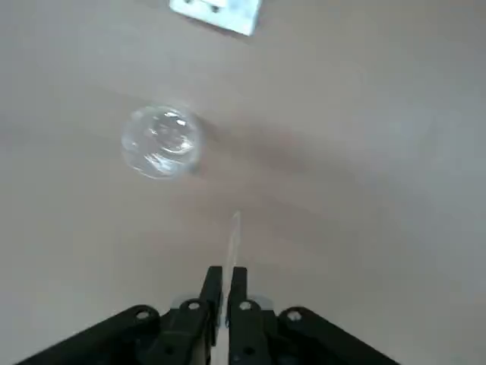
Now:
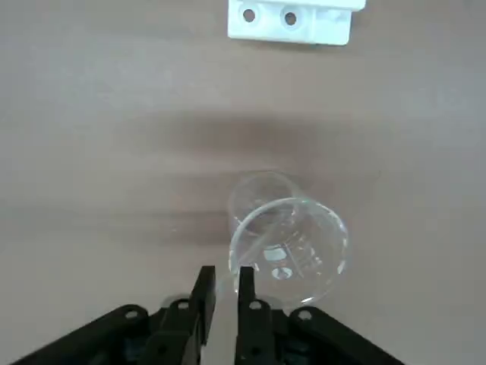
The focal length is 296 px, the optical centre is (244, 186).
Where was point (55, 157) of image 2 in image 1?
[39, 59]
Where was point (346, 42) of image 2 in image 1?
[251, 33]
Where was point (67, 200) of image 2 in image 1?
[41, 92]
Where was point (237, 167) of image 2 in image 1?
[162, 100]
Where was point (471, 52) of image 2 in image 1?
[335, 62]
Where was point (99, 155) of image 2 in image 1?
[70, 67]
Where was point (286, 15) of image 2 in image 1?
[212, 4]
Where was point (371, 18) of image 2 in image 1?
[270, 21]
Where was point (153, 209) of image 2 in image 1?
[99, 114]
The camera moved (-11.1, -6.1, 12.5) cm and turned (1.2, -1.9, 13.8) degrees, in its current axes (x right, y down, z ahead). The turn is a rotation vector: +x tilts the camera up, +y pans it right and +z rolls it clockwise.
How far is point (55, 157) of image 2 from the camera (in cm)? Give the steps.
Same point in image 1: (39, 59)
Lens distortion: small
Corrected for the turn = (39, 59) rotated by (-1.2, 1.9, -13.8) degrees = (32, 119)
Parallax in y = 119 - 157 = -38 px
Pixels from centre = 119 - 186 = -67 px
Depth = (focal length * move down - pixels from centre * move ahead) / parallax = (296 * (-6.1) - (-67) * 12.5) / (-38) = (-1805.6 - (-837.5)) / (-38) = -968.1 / (-38) = 25.5 cm
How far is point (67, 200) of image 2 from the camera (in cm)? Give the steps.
Same point in image 1: (41, 92)
Lens distortion: small
Corrected for the turn = (41, 92) rotated by (-1.2, 1.9, -13.8) degrees = (41, 149)
Parallax in y = 149 - 200 = -51 px
Pixels from centre = 149 - 186 = -37 px
Depth = (focal length * move down - pixels from centre * move ahead) / parallax = (296 * (-6.1) - (-37) * 12.5) / (-51) = (-1805.6 - (-462.5)) / (-51) = -1343.1 / (-51) = 26.3 cm
